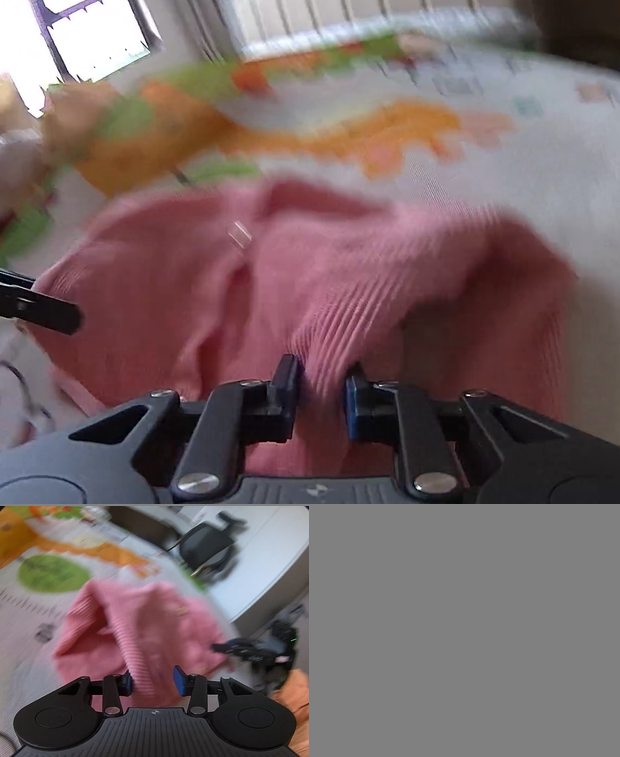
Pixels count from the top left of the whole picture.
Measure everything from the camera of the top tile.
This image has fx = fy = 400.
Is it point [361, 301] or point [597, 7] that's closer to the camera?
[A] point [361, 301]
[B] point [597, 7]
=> A
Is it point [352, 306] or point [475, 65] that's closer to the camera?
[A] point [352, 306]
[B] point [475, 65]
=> A
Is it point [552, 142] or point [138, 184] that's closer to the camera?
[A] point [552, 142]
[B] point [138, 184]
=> A
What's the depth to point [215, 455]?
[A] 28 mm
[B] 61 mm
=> B
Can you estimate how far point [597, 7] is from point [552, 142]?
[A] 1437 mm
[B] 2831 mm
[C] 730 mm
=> A
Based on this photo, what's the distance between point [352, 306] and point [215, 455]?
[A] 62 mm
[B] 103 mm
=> A
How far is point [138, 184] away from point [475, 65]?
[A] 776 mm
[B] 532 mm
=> B
